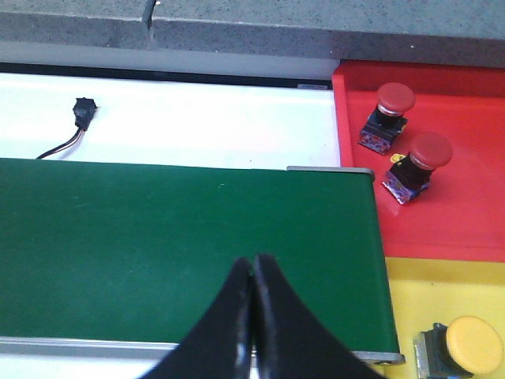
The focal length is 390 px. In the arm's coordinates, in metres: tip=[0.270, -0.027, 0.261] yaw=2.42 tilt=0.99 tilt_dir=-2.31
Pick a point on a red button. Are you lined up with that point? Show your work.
Red button: pixel (395, 96)
Spot straight below the gripper: below the picture
Error right in the picture ~ 0.143 m
Error up in the picture ~ 0.249 m
Picture right, in the arm's axes = (cos(yaw), sin(yaw)) = (cos(2.42), sin(2.42)) = (-0.751, 0.661)
Picture up, in the arm's axes = (-sin(yaw), cos(yaw)) = (-0.661, -0.751)
Move = error right * picture right + error up * picture up = 0.143 * (-0.751, 0.661) + 0.249 * (-0.661, -0.751) = (-0.272, -0.092) m
Target = tip + move = (0.270, -0.027) + (-0.272, -0.092) = (-0.002, -0.119) m
Distance to move = sqrt((-0.272)**2 + (-0.092)**2) = 0.287 m
Lined up (within 0.02 m)? 0.287 >= 0.02, so no
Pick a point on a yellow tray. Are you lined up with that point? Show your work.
Yellow tray: pixel (432, 290)
Spot straight below the gripper: below the picture
Error right in the picture ~ 0.165 m
Error up in the picture ~ 0.087 m
Picture right, in the arm's axes = (cos(yaw), sin(yaw)) = (cos(2.42), sin(2.42)) = (-0.751, 0.661)
Picture up, in the arm's axes = (-sin(yaw), cos(yaw)) = (-0.661, -0.751)
Move = error right * picture right + error up * picture up = 0.165 * (-0.751, 0.661) + 0.087 * (-0.661, -0.751) = (-0.181, 0.044) m
Target = tip + move = (0.270, -0.027) + (-0.181, 0.044) = (0.089, 0.017) m
Distance to move = sqrt((-0.181)**2 + 0.044**2) = 0.186 m
Lined up (within 0.02 m)? 0.186 >= 0.02, so no
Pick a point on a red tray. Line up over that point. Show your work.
Red tray: pixel (454, 221)
Spot straight below the gripper: below the picture
Error right in the picture ~ 0.205 m
Error up in the picture ~ 0.156 m
Picture right, in the arm's axes = (cos(yaw), sin(yaw)) = (cos(2.42), sin(2.42)) = (-0.751, 0.661)
Picture up, in the arm's axes = (-sin(yaw), cos(yaw)) = (-0.661, -0.751)
Move = error right * picture right + error up * picture up = 0.205 * (-0.751, 0.661) + 0.156 * (-0.661, -0.751) = (-0.257, 0.018) m
Target = tip + move = (0.270, -0.027) + (-0.257, 0.018) = (0.013, -0.009) m
Distance to move = sqrt((-0.257)**2 + 0.018**2) = 0.258 m
Already lined up (within 0.02 m)? 0.258 >= 0.02, so no
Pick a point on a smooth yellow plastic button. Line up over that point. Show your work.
Smooth yellow plastic button: pixel (474, 343)
Spot straight below the gripper: below the picture
Error right in the picture ~ 0.149 m
Error up in the picture ~ 0.023 m
Picture right, in the arm's axes = (cos(yaw), sin(yaw)) = (cos(2.42), sin(2.42)) = (-0.751, 0.661)
Picture up, in the arm's axes = (-sin(yaw), cos(yaw)) = (-0.661, -0.751)
Move = error right * picture right + error up * picture up = 0.149 * (-0.751, 0.661) + 0.023 * (-0.661, -0.751) = (-0.127, 0.081) m
Target = tip + move = (0.270, -0.027) + (-0.127, 0.081) = (0.143, 0.054) m
Distance to move = sqrt((-0.127)**2 + 0.081**2) = 0.151 m
Already lined up (within 0.02 m)? 0.151 >= 0.02, so no
